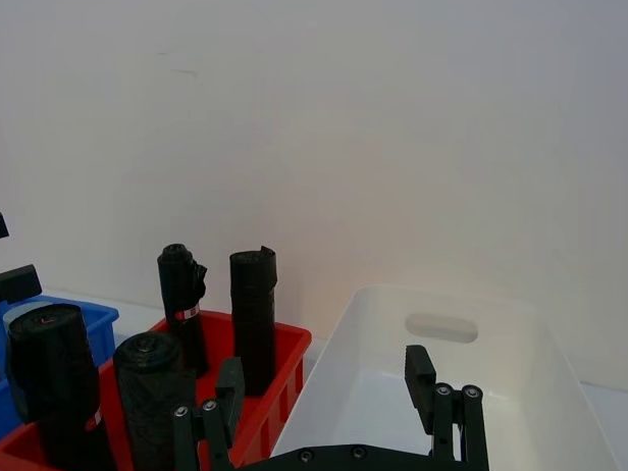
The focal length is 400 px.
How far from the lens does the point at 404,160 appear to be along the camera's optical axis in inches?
18.17

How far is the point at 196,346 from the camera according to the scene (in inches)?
18.04

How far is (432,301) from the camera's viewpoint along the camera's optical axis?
1.505 feet

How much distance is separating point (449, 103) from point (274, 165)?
21.7 centimetres

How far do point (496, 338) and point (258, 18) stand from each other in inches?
17.79

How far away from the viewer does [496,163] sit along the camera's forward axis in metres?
0.435

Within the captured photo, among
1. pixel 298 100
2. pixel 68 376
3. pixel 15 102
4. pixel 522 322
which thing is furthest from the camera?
pixel 15 102

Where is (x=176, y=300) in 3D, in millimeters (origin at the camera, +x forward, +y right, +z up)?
(433, -148, -70)

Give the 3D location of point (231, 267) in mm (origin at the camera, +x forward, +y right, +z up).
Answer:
(404, -82, -32)

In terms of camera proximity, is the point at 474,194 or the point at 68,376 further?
the point at 474,194

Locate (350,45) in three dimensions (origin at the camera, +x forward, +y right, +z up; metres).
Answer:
(0.436, 0.040, 0.208)

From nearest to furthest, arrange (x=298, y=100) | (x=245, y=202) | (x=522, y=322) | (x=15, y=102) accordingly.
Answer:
1. (x=522, y=322)
2. (x=298, y=100)
3. (x=245, y=202)
4. (x=15, y=102)

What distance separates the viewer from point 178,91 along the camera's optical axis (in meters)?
0.511

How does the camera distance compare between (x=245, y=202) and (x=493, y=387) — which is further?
(x=245, y=202)

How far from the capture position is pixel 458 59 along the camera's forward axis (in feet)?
1.349

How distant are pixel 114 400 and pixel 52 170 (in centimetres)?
39.9

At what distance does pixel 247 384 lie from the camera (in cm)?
43.8

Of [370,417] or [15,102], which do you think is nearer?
[370,417]

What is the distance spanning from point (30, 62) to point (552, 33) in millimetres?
655

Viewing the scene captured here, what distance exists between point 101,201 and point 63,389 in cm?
38.1

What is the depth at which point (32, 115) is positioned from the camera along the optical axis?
587mm

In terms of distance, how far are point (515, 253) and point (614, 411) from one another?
0.673 ft

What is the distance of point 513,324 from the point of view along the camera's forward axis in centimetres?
43.8
